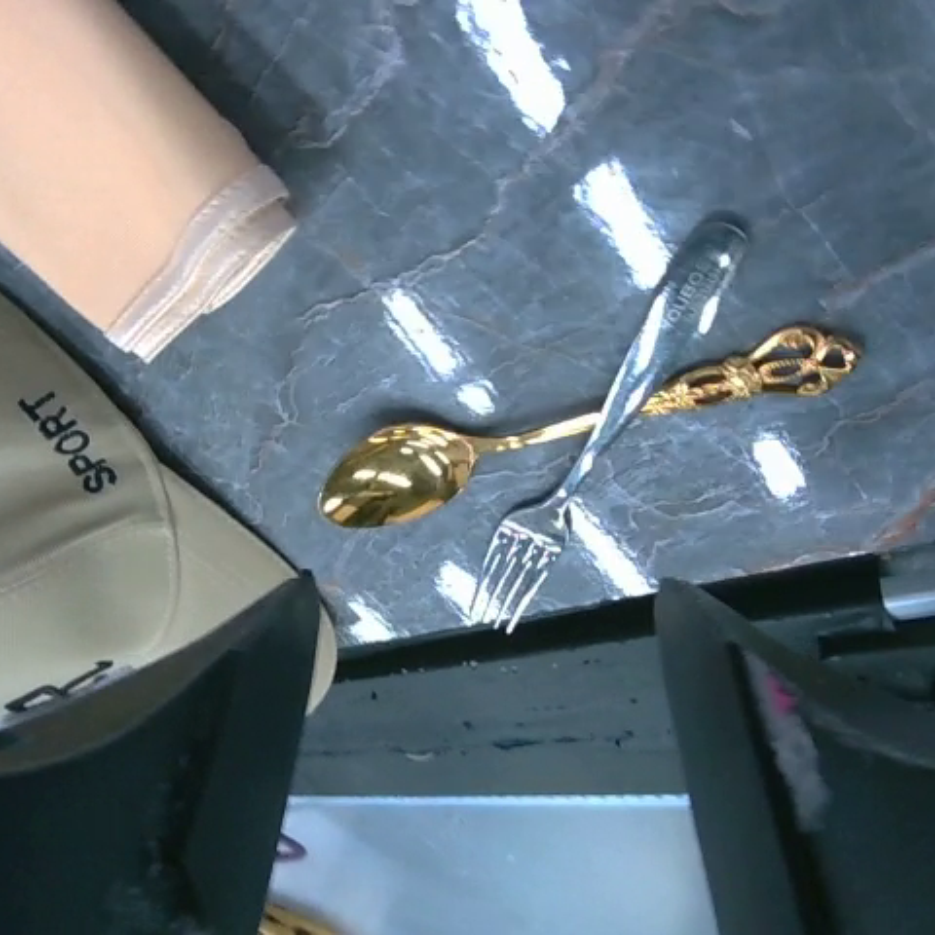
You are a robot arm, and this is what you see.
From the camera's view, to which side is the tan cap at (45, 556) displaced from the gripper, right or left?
left
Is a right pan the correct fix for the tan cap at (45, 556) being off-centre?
no
